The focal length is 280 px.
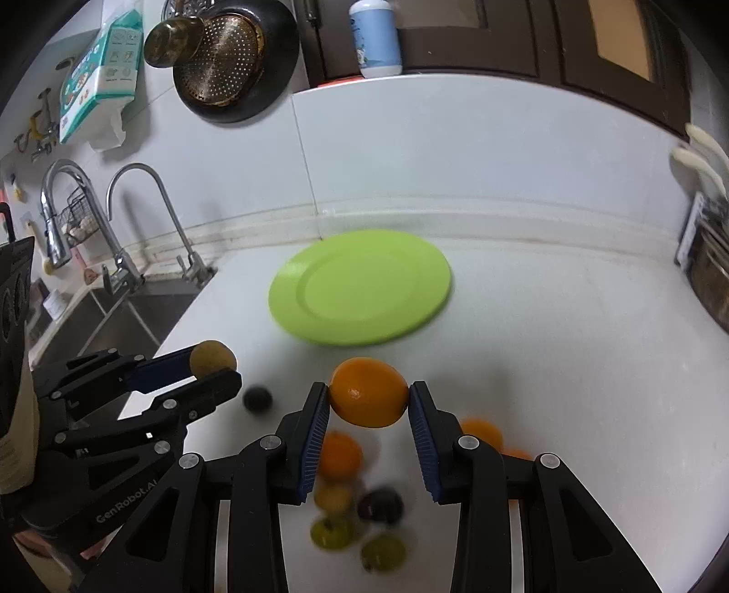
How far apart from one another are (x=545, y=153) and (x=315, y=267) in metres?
0.371

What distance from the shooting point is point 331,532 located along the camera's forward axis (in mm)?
134

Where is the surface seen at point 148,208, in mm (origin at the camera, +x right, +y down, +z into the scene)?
(-505, -241, 465)

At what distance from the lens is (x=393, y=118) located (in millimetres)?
310

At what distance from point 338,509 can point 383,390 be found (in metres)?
0.108

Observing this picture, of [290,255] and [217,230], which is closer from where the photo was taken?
[290,255]

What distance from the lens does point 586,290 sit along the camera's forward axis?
28.5 cm

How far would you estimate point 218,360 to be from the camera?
0.459 ft

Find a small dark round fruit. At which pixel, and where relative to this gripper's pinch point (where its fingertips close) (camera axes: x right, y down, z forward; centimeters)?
(257, 399), offset (-9.7, 3.8, 9.3)

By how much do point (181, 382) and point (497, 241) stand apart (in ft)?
1.478

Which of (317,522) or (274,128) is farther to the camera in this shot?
(274,128)

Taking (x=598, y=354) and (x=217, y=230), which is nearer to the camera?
(x=598, y=354)

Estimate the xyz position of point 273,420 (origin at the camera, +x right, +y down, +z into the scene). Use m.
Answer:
(-0.084, 0.094, 0.227)

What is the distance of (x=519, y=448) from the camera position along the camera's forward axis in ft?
0.579

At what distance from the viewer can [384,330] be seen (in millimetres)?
266

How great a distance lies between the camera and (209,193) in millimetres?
429

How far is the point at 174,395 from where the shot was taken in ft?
0.344

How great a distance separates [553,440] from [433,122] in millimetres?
384
